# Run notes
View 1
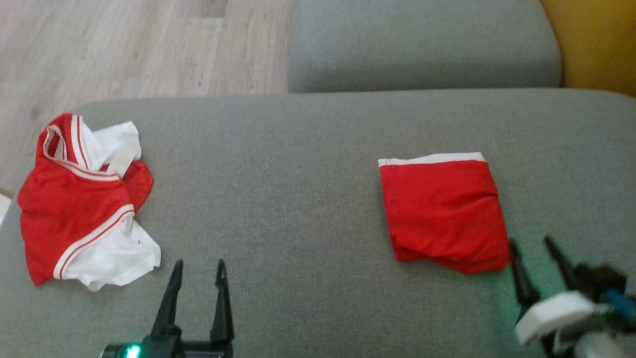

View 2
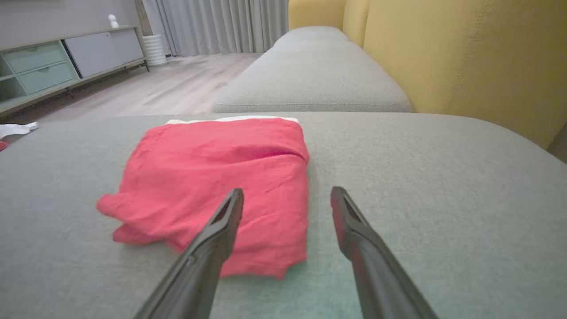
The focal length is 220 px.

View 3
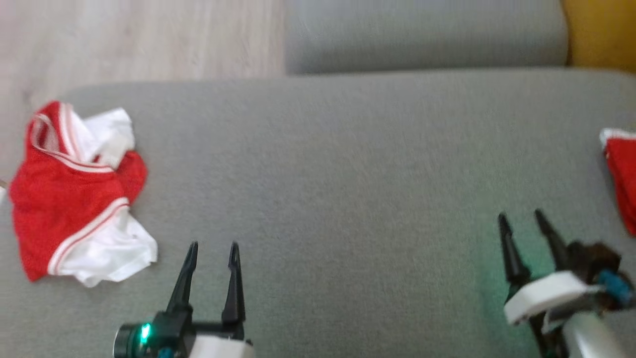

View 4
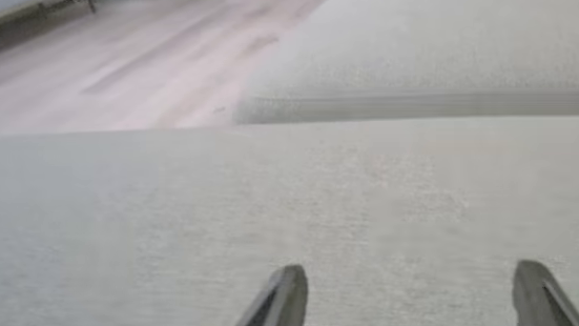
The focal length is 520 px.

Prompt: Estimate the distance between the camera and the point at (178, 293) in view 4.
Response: Roughly 24.9 cm from the viewpoint.

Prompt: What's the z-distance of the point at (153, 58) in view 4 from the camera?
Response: About 219.0 cm from the camera.

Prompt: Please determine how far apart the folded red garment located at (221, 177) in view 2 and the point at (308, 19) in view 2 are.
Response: The distance is about 278.3 cm.

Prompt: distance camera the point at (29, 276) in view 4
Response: Roughly 28.8 cm from the viewpoint.

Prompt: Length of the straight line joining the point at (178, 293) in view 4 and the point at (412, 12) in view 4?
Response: About 56.5 cm apart.

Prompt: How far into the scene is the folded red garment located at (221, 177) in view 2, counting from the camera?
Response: I'd say 17.6 cm.

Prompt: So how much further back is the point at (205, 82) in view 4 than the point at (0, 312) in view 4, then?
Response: Roughly 155.8 cm farther from the camera.

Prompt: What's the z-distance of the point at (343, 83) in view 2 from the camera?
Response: 60.3 cm or so.

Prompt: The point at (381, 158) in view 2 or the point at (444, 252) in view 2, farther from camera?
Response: The point at (381, 158) in view 2, by depth.

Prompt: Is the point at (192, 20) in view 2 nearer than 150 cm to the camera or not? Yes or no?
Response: No

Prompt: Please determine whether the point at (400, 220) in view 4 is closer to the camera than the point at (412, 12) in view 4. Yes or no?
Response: Yes

